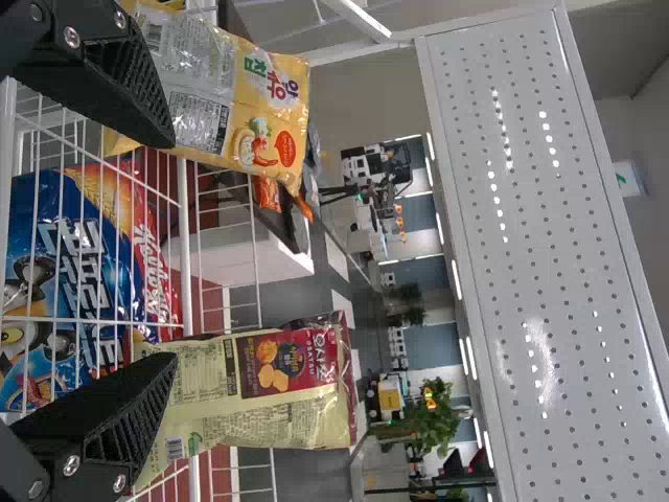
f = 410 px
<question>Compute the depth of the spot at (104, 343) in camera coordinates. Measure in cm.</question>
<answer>About 45 centimeters.</answer>
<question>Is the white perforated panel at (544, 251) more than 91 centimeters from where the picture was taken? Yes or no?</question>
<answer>No.</answer>
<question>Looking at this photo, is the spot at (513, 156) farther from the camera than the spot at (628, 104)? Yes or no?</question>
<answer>No.</answer>
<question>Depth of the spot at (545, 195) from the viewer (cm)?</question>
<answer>About 46 centimeters.</answer>
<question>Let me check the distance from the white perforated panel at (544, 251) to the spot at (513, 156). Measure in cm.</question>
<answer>About 11 centimeters.</answer>
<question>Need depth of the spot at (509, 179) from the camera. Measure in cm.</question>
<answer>About 47 centimeters.</answer>
